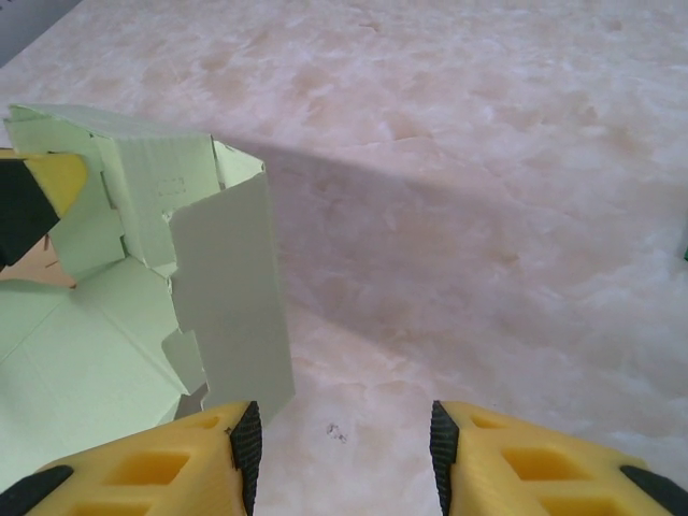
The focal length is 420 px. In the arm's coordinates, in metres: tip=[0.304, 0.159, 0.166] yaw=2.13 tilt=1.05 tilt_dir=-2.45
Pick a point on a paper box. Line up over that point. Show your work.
Paper box: at (183, 253)
Going straight down, the gripper lands at: (411, 489)
Error right in the picture ≈ -0.067 m
Error up in the picture ≈ 0.069 m
Picture right, in the arm's axes = (cos(yaw), sin(yaw)) = (cos(2.13), sin(2.13)) = (-0.531, 0.848)
Picture up, in the arm's axes = (-sin(yaw), cos(yaw)) = (-0.848, -0.531)
Move = error right · picture right + error up · picture up = -0.067 · (-0.531, 0.848) + 0.069 · (-0.848, -0.531) = (-0.023, -0.093) m
New position = tip + move = (0.304, 0.159) + (-0.023, -0.093) = (0.281, 0.066) m
Distance to move = √((-0.023)² + (-0.093)²) = 0.096 m
Lined up to begin with (within 0.02 m)? 0.096 ≥ 0.02, so no
